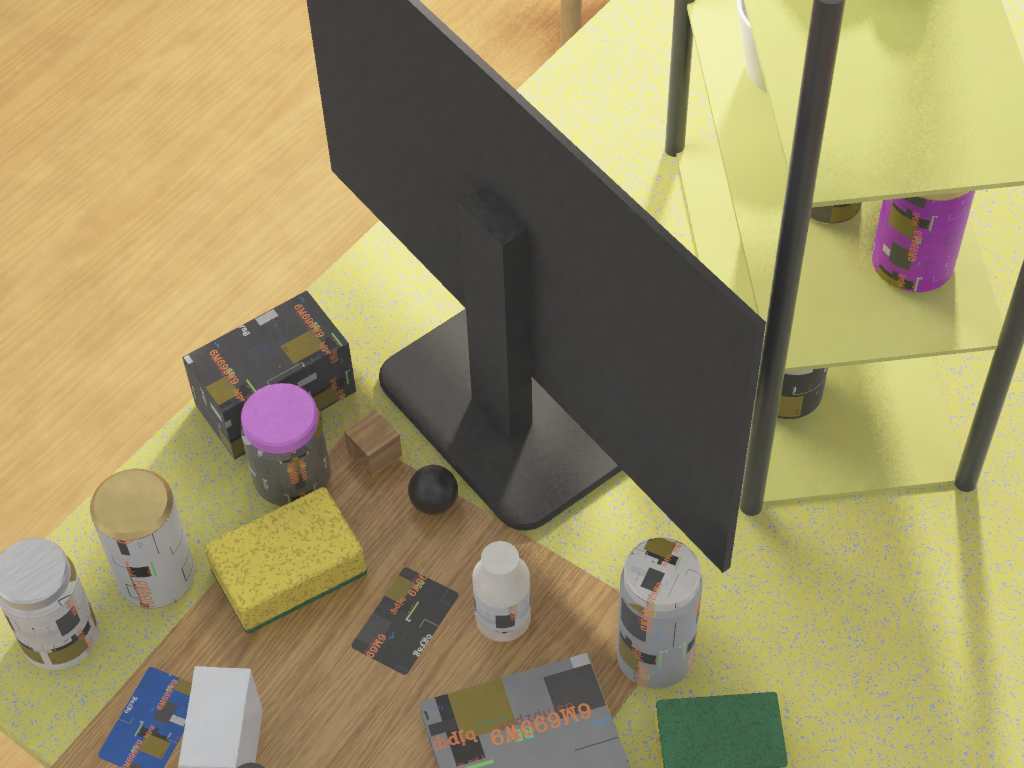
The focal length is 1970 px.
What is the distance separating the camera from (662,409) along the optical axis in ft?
4.869

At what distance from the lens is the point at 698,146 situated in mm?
1911

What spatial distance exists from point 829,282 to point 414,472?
1.311 ft

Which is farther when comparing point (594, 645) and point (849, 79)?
point (594, 645)

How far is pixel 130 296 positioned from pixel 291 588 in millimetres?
1229

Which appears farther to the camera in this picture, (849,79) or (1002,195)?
(1002,195)

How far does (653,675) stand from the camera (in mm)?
1566

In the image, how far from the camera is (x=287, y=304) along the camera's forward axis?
67.92 inches

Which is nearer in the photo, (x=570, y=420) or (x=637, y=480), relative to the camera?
(x=637, y=480)

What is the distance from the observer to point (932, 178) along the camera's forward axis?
1364mm

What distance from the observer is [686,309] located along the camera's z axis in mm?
1358

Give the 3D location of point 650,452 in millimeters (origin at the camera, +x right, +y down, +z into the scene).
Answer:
(109, 54, 1548)

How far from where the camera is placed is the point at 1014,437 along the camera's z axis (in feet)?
5.649

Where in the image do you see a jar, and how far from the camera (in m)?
(46, 604), 1.528 m

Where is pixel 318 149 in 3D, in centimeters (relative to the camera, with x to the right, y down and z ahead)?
(-28.4, -34.4, 289.4)

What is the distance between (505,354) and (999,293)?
0.496 metres

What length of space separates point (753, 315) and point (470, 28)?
1.817m

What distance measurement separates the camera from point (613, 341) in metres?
1.490

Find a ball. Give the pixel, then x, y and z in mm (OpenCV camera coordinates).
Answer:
[433, 489], at (-66, 88, 1655)
